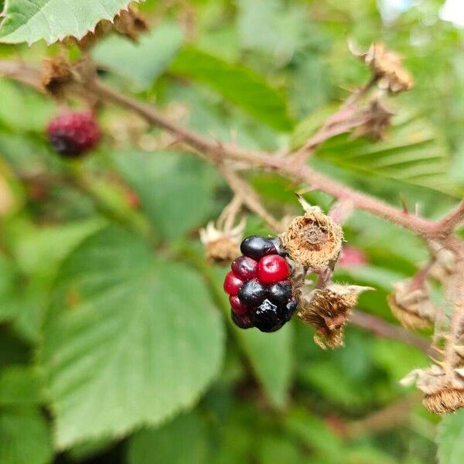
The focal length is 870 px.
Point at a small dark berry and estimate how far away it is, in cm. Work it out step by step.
Position in the image: (73, 133)
Endpoints: (49, 138), (99, 128)
Apparent span = √((99 - 49)² + (138 - 128)²) = 51 px
True span ≈ 1.3 cm
Depth = focal length × true span / apparent span = 870 × 1.3 / 51 = 22.2 cm
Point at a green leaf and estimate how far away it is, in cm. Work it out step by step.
Position in the image: (125, 339)
Endpoints: (104, 435), (147, 245)
Apparent span = √((147 - 104)² + (435 - 245)²) = 195 px
True span ≈ 4.7 cm
Depth = focal length × true span / apparent span = 870 × 4.7 / 195 = 21.0 cm
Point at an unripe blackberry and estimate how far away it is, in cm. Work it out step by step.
Position in the image: (261, 285)
Endpoints: (259, 235), (262, 331)
Apparent span = √((262 - 259)² + (331 - 235)²) = 96 px
True span ≈ 1.6 cm
Depth = focal length × true span / apparent span = 870 × 1.6 / 96 = 14.5 cm
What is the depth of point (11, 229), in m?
0.25
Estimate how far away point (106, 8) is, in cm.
13.7
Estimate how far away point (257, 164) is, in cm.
17.9
